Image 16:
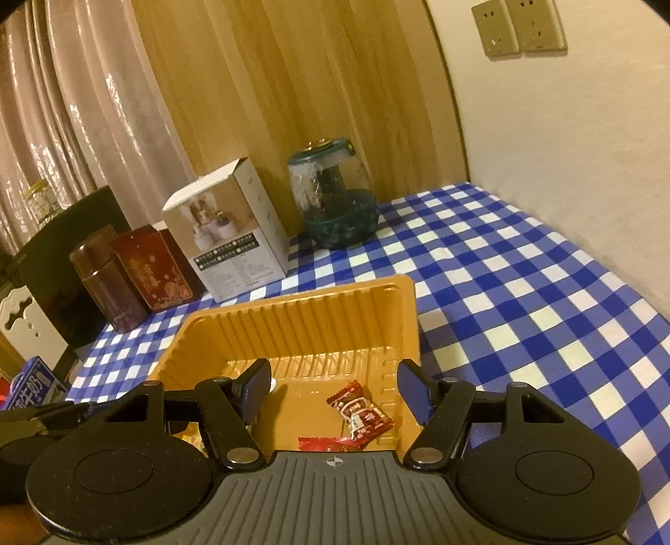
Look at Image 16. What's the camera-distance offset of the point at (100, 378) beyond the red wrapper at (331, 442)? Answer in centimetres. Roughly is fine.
19 cm

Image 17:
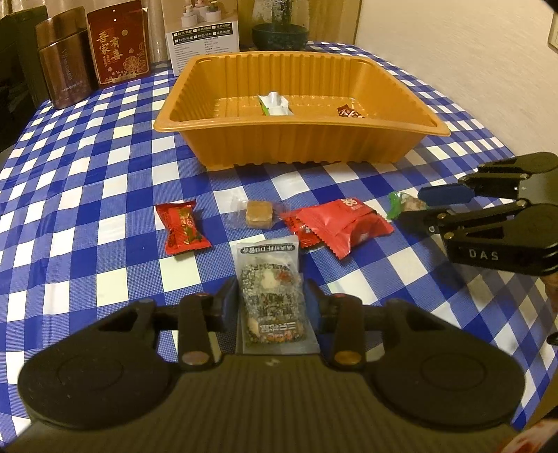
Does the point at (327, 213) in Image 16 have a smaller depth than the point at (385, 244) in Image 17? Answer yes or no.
no

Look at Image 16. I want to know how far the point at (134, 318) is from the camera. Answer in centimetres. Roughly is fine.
52 cm

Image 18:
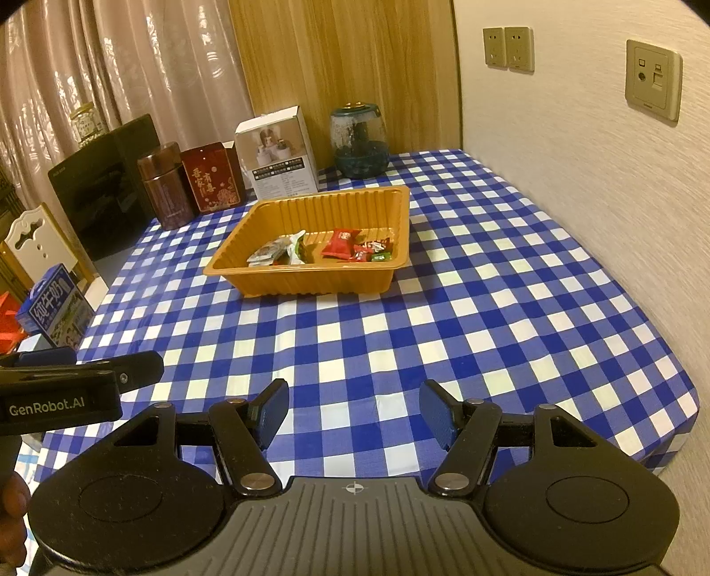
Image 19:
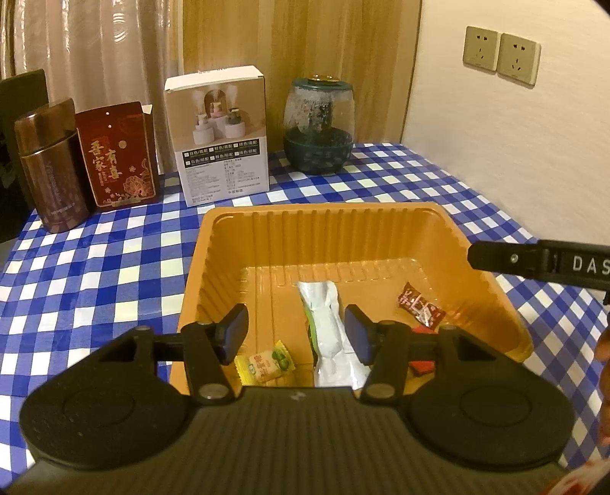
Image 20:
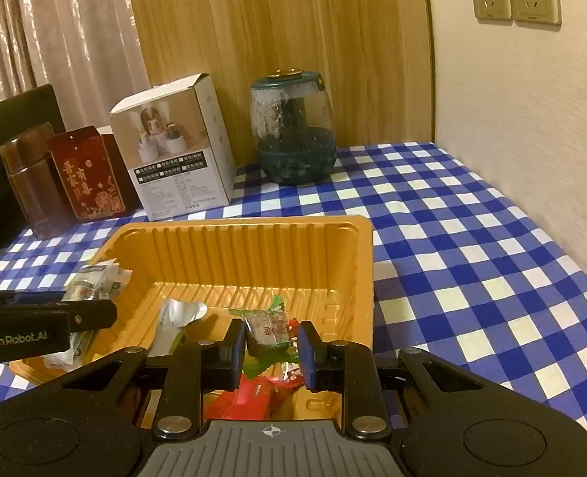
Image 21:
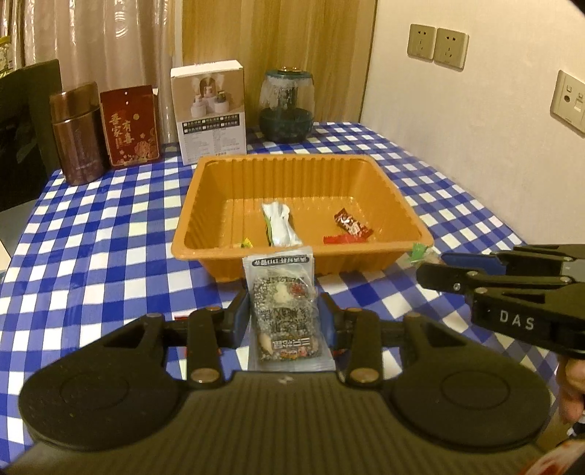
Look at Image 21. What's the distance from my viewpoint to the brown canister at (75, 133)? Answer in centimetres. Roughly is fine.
37 cm

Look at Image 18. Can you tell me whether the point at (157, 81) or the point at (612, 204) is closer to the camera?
the point at (612, 204)

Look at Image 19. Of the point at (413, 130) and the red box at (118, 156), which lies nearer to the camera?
the red box at (118, 156)

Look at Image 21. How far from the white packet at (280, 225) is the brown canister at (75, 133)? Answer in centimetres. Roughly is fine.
42 cm

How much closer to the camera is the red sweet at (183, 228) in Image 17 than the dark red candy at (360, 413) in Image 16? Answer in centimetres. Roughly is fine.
6 cm

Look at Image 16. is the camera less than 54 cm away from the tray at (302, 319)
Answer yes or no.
yes

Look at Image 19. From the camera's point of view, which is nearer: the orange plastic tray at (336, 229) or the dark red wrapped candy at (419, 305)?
the dark red wrapped candy

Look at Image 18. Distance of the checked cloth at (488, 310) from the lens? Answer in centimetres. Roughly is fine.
38 cm

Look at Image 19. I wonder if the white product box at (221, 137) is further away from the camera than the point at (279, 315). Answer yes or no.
yes

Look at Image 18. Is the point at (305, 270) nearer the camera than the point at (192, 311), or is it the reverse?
the point at (305, 270)

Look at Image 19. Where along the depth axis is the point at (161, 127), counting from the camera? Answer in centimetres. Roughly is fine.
46 cm

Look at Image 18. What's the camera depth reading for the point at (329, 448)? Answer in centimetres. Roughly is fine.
28 cm

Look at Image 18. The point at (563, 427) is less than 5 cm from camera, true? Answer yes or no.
no

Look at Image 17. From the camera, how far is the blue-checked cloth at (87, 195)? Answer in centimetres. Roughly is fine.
22 cm

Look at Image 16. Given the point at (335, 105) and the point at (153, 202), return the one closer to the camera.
the point at (335, 105)

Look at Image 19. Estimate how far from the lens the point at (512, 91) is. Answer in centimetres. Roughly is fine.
35 cm

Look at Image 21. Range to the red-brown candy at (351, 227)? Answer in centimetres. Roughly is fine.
36 cm

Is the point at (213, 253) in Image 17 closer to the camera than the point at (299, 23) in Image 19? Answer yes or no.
yes

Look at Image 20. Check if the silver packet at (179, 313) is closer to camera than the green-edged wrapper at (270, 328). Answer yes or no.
no

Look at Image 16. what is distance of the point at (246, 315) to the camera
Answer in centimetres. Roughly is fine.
33 cm

